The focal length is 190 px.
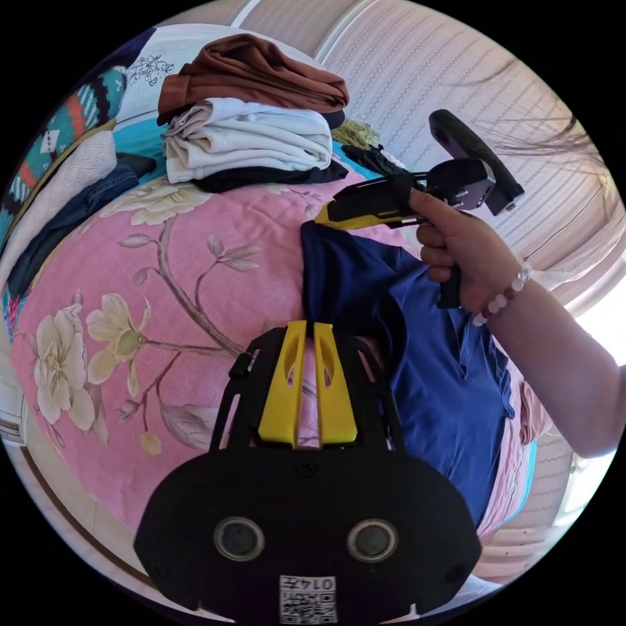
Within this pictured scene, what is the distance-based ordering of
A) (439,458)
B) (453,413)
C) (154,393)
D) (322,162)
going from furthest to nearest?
1. (322,162)
2. (453,413)
3. (439,458)
4. (154,393)

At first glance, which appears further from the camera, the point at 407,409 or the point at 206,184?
the point at 206,184

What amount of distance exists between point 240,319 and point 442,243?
185mm

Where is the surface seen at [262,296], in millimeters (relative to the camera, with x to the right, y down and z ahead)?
(-47, -15, 171)

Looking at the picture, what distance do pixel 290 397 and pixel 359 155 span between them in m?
0.83

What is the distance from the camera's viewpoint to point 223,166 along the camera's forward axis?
20.7 centimetres

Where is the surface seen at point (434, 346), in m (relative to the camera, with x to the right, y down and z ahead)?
(0.184, 0.049, 0.245)

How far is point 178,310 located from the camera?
5.26 inches

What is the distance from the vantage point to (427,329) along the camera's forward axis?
0.25 metres

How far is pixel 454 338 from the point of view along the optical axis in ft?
0.91

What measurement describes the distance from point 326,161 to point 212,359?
0.40 meters

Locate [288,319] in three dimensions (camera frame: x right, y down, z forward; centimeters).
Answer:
(-2.2, 0.6, 17.1)

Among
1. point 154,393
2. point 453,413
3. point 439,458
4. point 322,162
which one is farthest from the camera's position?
point 322,162

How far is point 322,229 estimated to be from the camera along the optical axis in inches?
9.23

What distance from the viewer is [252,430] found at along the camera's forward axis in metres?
0.06

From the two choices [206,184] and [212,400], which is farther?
[206,184]

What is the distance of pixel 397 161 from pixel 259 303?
4.011 feet

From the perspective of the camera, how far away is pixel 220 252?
7.01 inches

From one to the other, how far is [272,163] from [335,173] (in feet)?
0.49

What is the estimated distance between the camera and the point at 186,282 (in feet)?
0.48

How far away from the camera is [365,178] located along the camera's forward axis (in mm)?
497

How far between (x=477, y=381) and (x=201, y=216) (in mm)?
527
